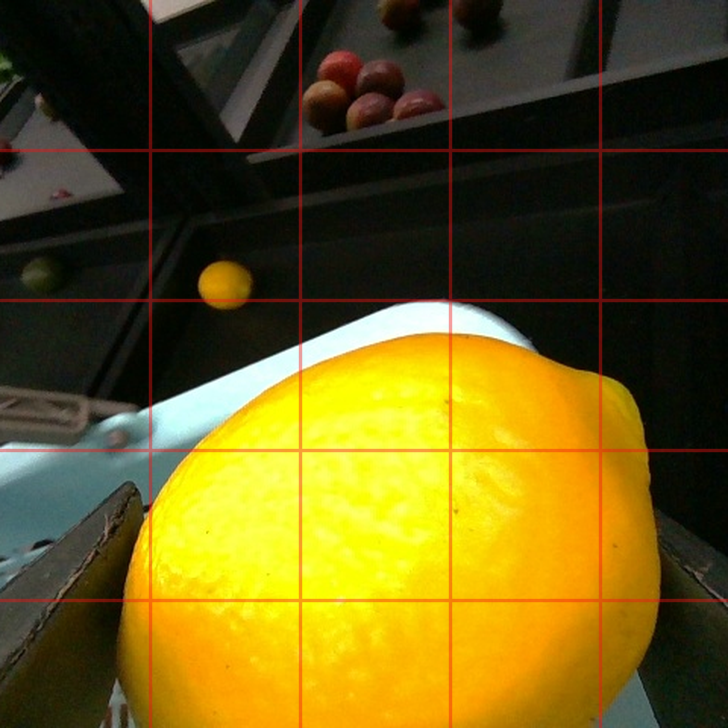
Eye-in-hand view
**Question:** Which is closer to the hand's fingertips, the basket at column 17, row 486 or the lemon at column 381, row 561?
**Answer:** The lemon.

